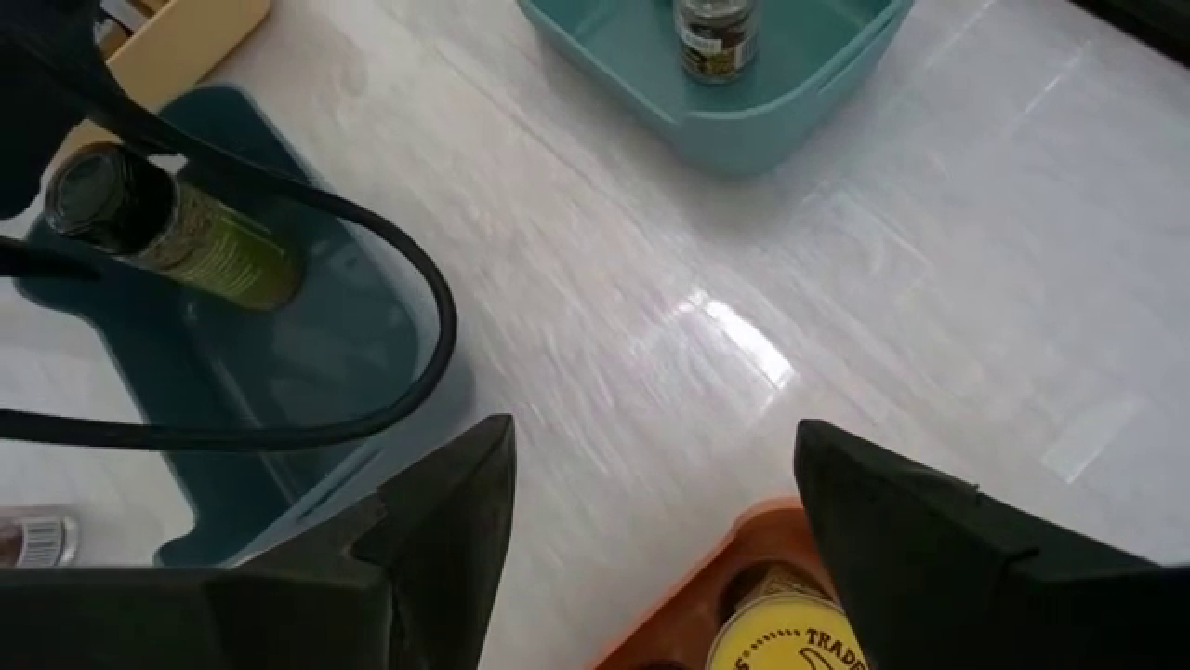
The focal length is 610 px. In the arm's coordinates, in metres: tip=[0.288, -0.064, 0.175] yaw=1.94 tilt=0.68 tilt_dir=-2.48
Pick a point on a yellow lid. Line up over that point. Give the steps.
Yellow lid: at (787, 633)
Going straight down, the gripper lands at: (716, 485)
Offset right in the picture ≈ 0.022 m
Offset up in the picture ≈ -0.043 m
Picture right, in the arm's axes = (cos(yaw), sin(yaw)) = (cos(1.94), sin(1.94)) = (-0.361, 0.933)
Picture up, in the arm's axes = (-sin(yaw), cos(yaw)) = (-0.933, -0.361)
Move = offset right × picture right + offset up × picture up = 0.022 × (-0.361, 0.933) + (-0.043) × (-0.933, -0.361) = (0.032, 0.036) m
Target = tip + move = (0.288, -0.064) + (0.032, 0.036) = (0.320, -0.028) m
Length of the move = √(0.032² + 0.036²) = 0.048 m
Already lined up (within 0.02 m)? 0.048 ≥ 0.02, so no
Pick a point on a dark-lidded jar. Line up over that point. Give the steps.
Dark-lidded jar: at (121, 207)
Going straight down, the gripper lands at: (716, 485)
Offset right in the picture ≈ -0.229 m
Offset up in the picture ≈ 0.107 m
Picture right, in the arm's axes = (cos(yaw), sin(yaw)) = (cos(1.94), sin(1.94)) = (-0.361, 0.933)
Picture up, in the arm's axes = (-sin(yaw), cos(yaw)) = (-0.933, -0.361)
Move = offset right × picture right + offset up × picture up = -0.229 × (-0.361, 0.933) + 0.107 × (-0.933, -0.361) = (-0.017, -0.252) m
Target = tip + move = (0.288, -0.064) + (-0.017, -0.252) = (0.271, -0.316) m
Length of the move = √((-0.017)² + (-0.252)²) = 0.253 m
Already lined up (within 0.02 m)? 0.253 ≥ 0.02, so no
